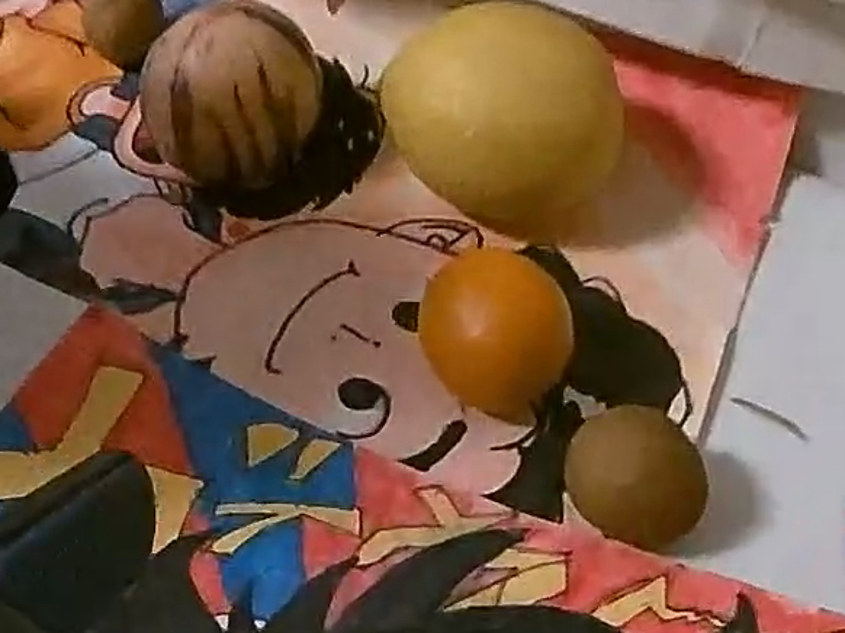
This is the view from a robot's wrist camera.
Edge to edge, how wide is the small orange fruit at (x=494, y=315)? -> 3.5 cm
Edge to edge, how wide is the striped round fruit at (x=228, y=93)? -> 4.8 cm
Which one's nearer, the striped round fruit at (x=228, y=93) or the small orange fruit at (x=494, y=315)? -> the small orange fruit
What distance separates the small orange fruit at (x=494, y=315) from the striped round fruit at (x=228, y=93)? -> 9.4 cm
